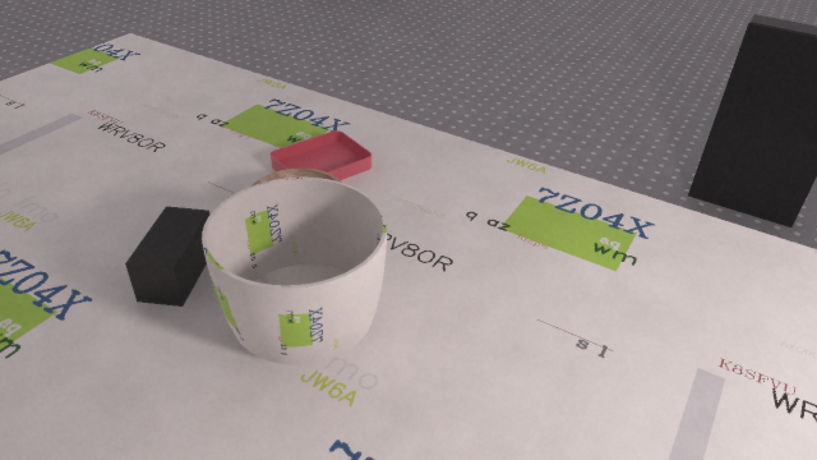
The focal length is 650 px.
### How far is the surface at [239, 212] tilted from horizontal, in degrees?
88°

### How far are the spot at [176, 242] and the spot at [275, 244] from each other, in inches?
3 inches

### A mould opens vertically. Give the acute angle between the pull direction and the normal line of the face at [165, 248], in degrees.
0°

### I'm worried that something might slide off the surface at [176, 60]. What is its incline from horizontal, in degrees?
0°

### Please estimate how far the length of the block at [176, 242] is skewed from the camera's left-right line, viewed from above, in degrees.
84°

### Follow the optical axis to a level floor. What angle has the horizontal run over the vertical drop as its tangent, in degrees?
53°

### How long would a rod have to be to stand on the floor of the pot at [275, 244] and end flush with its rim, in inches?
3 inches

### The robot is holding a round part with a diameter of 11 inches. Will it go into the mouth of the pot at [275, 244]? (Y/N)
N

